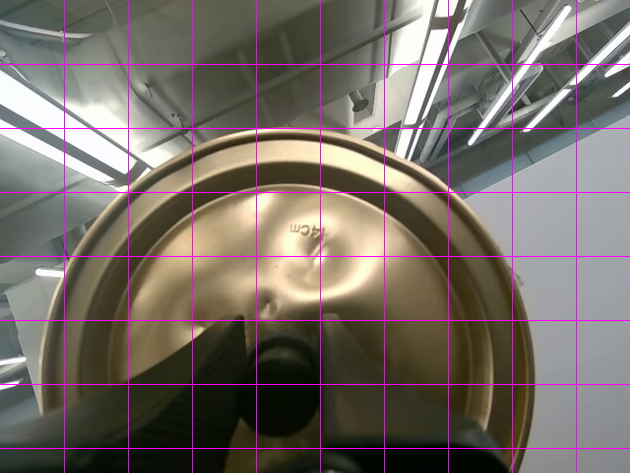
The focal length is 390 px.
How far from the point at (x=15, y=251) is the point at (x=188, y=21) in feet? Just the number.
5.8

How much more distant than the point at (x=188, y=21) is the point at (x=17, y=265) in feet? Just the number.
4.0

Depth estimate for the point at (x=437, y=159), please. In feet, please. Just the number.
13.8

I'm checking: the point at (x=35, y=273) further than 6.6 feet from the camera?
Yes.

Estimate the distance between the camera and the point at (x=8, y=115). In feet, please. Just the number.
3.3

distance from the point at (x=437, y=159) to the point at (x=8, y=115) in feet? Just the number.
12.7

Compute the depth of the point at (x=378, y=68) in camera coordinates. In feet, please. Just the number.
6.2

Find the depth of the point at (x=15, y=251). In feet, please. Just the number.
7.1

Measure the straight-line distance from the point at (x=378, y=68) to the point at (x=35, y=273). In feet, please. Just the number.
8.7

